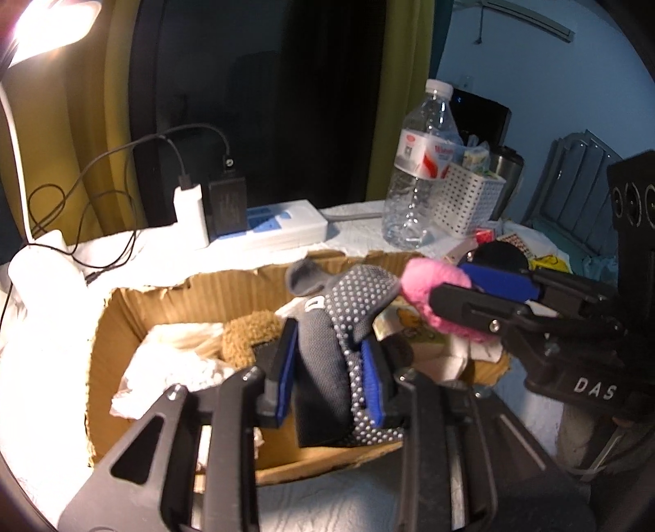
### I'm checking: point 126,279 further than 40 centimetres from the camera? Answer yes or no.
no

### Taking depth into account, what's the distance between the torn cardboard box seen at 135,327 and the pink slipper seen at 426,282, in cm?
20.5

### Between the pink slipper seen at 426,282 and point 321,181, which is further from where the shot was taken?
point 321,181

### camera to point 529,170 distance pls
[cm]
131.7

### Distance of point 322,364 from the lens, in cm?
9.3

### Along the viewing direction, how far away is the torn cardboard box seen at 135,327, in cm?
14.8

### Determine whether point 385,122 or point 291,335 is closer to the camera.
point 291,335

